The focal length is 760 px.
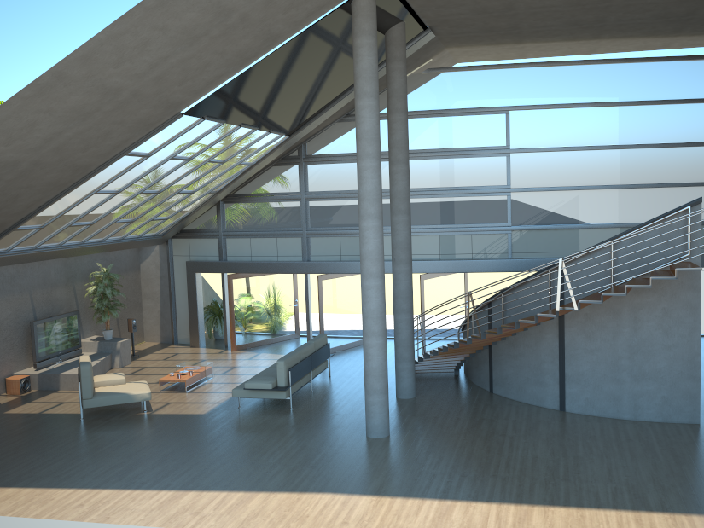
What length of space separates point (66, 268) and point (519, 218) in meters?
10.6

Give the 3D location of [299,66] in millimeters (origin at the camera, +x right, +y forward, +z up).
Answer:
(-903, 13046, 3383)

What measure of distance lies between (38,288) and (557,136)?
12095 mm

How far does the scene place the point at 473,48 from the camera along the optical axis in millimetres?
17217

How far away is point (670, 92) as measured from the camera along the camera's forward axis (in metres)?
16.8

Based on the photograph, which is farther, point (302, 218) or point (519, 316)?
point (302, 218)

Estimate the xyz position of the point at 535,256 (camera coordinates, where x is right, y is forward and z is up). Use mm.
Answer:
(4259, 17391, 178)

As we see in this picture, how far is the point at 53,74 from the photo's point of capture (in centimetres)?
901

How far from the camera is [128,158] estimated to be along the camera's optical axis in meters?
13.0

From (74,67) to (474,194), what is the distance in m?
10.4

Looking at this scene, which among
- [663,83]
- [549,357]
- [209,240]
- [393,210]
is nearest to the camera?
[549,357]

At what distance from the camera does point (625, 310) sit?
1216cm

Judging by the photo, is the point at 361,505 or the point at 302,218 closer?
the point at 361,505

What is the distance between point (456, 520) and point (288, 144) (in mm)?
10773

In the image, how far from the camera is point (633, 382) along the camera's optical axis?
1221 cm

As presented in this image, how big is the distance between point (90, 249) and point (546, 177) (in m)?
10.4

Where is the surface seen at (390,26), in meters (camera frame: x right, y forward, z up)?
(0.69, 13.50, 4.25)

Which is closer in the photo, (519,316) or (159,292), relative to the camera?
(519,316)

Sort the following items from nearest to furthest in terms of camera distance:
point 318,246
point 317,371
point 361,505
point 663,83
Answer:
point 361,505
point 317,371
point 663,83
point 318,246

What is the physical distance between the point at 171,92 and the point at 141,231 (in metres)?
7.61

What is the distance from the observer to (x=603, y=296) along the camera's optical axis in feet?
36.7

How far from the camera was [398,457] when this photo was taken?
11.0 metres

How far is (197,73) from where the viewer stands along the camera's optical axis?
36.7 ft
